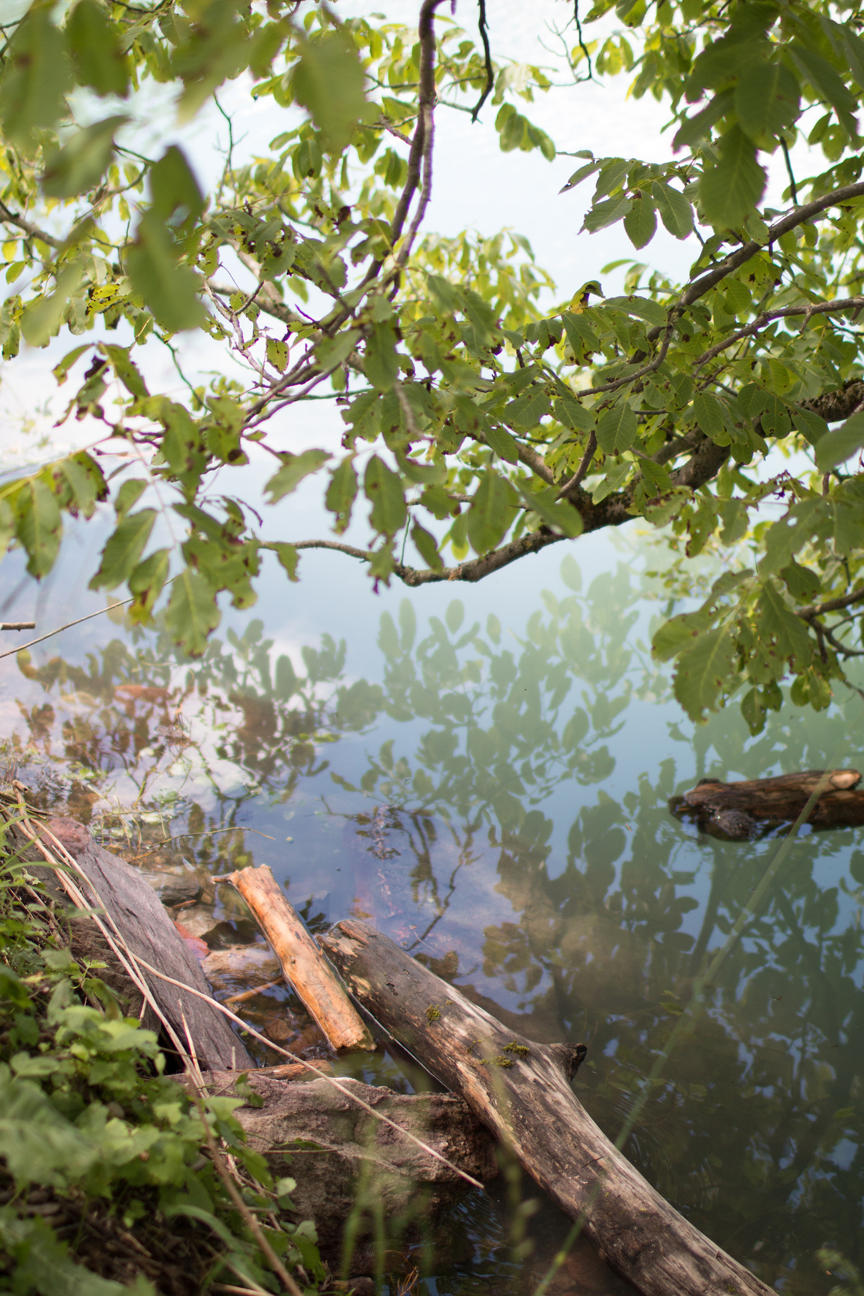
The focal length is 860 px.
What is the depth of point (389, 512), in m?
0.832
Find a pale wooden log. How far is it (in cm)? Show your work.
Position in the image: (153, 947)
Opposite edges: (68, 819), (233, 1065)
Size in the image = sqrt((233 - 68)^2 + (1065 - 819)^2) = 296 px
True size ≈ 56.1 cm
Distance from the camera = focal length * true size / size in the image = 860 * 56.1 / 296 = 163.0 cm
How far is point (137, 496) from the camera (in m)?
0.829
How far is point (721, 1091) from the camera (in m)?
1.756
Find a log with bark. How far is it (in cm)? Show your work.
Position in the image: (361, 1156)
Opposite edges: (185, 1081), (486, 1182)
Size in the image = sqrt((486 - 185)^2 + (1182 - 1081)^2) = 317 px
True size ≈ 50.3 cm
Distance from the camera = focal length * true size / size in the image = 860 * 50.3 / 317 = 136.5 cm
